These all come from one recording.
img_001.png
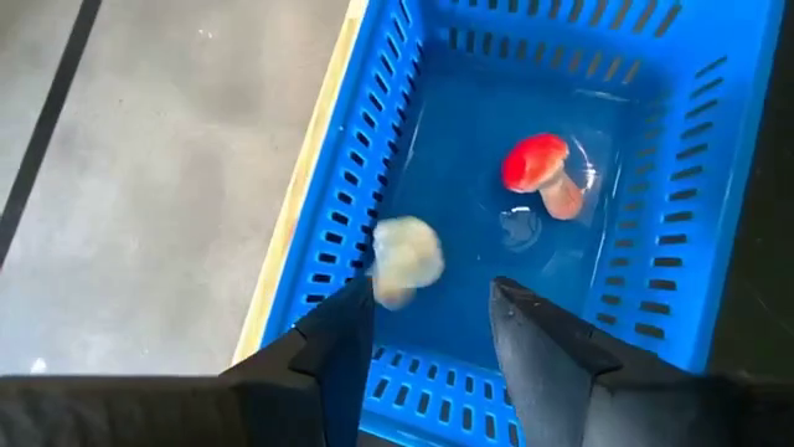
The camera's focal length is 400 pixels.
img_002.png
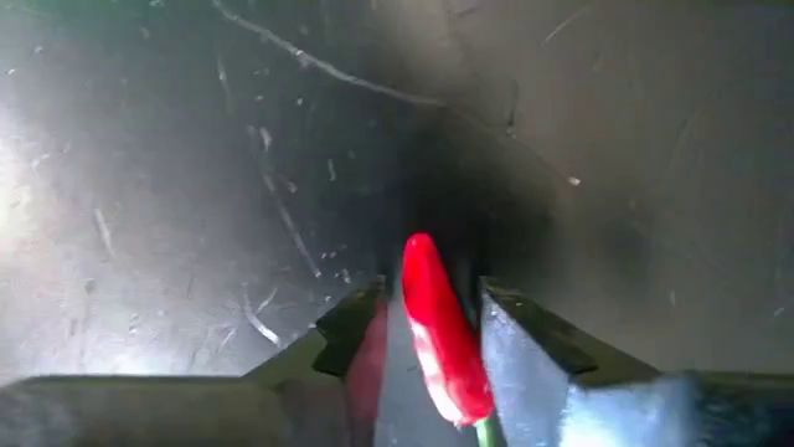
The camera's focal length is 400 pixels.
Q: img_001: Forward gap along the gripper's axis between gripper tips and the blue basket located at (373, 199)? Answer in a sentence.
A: The blue basket located at (373, 199) lies ahead of the gripper tips, along the gripper axis, by 5.4cm.
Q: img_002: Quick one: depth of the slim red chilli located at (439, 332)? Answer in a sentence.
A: The distance between the lens and the slim red chilli located at (439, 332) is 9.6cm.
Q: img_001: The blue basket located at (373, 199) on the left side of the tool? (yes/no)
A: Yes
